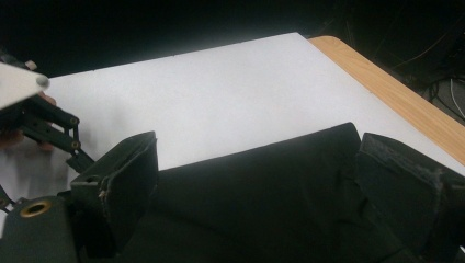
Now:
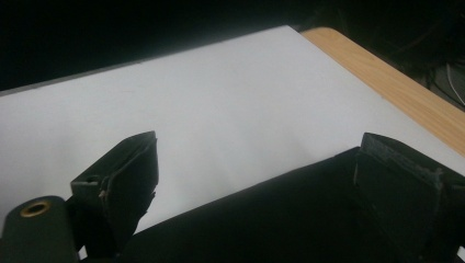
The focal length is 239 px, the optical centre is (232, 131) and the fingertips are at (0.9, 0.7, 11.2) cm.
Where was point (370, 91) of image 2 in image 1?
[361, 88]
